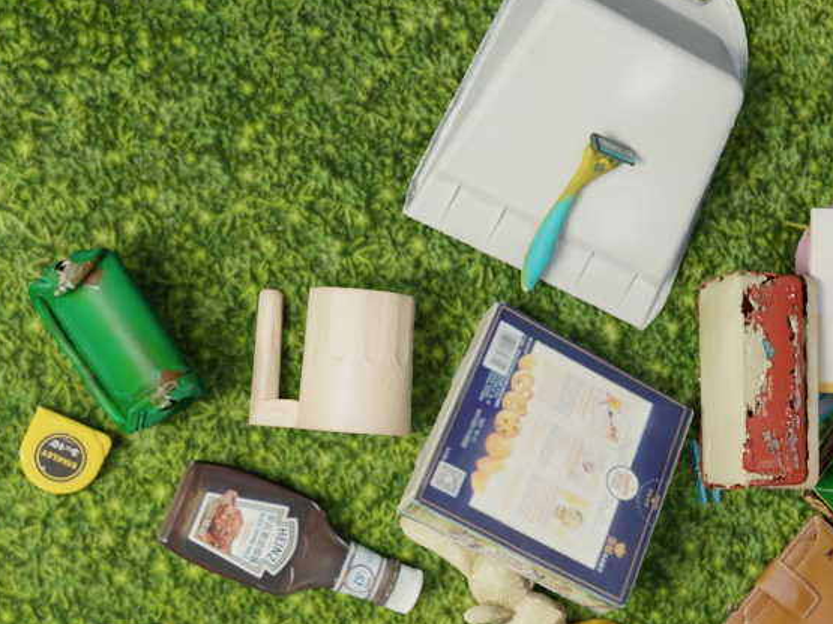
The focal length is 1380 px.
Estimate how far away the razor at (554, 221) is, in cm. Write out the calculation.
Edges: (631, 148), (521, 283)
Actual span across the view ≈ 13.2 cm
Span in the image = √((631 − 521)² + (283 − 148)²) = 174 px
Distance = focal length × actual span / span in the image = 1380 × 13.2 / 174 = 104.7 cm
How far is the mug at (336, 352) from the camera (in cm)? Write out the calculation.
Edges: (253, 360), (413, 360)
Actual span across the view ≈ 11.8 cm
Span in the image = 413 − 253 = 160 px
Distance = focal length × actual span / span in the image = 1380 × 11.8 / 160 = 101.8 cm
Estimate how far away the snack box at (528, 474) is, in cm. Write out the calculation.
Edges: (443, 403), (660, 512)
Actual span across the view ≈ 18.4 cm
Span in the image = √((660 − 443)² + (512 − 403)²) = 243 px
Distance = focal length × actual span / span in the image = 1380 × 18.4 / 243 = 104.5 cm
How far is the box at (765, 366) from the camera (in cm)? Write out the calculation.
Edges: (757, 272), (759, 487)
Actual span across the view ≈ 16.8 cm
Span in the image = √((759 − 757)² + (487 − 272)²) = 215 px
Distance = focal length × actual span / span in the image = 1380 × 16.8 / 215 = 107.8 cm
